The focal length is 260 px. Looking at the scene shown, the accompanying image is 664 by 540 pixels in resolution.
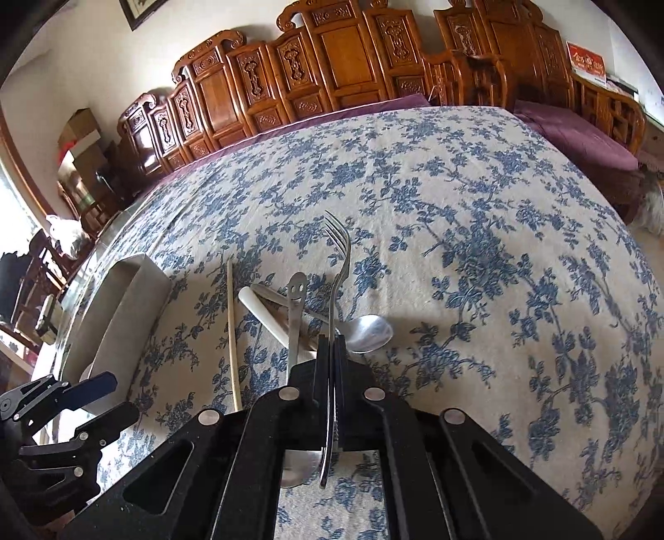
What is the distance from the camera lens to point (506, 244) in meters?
0.18

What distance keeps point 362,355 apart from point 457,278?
0.09m

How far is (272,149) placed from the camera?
492 millimetres

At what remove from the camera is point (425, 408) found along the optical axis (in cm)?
13.1

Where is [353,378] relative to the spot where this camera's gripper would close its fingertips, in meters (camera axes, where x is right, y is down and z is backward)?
(0.007, 0.000, 0.040)

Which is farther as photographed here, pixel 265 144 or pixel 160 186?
pixel 160 186

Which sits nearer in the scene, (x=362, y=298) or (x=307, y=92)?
(x=362, y=298)

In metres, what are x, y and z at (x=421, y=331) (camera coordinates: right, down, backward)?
(0.062, 0.034, -0.162)

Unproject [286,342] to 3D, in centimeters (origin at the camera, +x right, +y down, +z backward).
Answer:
(-3.3, 4.6, -18.5)

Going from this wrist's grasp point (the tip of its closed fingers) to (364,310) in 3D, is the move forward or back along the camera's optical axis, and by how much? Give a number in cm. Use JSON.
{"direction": "forward", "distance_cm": 5.7}

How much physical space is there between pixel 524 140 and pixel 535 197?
7.24 inches

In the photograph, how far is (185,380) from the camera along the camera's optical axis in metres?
0.19

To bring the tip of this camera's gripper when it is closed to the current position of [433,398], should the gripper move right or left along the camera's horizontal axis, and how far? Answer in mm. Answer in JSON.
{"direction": "right", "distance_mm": 61}

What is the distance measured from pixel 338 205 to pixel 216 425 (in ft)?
0.84

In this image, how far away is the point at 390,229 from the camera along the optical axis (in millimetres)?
232

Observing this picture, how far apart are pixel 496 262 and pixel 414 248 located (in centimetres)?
7.2

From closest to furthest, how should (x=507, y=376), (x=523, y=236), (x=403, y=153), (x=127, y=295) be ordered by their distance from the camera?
(x=507, y=376), (x=523, y=236), (x=127, y=295), (x=403, y=153)

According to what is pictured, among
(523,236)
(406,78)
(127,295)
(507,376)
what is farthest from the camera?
(406,78)

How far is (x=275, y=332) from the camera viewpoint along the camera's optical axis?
0.632 ft

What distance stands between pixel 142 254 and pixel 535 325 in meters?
0.40

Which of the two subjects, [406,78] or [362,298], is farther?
[406,78]

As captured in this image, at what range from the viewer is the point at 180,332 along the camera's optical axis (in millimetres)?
229

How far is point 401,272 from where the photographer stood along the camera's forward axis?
0.648 ft

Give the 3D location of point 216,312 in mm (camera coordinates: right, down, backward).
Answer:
(-110, 32, -230)

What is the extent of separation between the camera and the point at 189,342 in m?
0.22

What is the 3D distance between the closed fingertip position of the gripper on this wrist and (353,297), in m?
0.07

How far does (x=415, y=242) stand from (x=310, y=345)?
0.12m
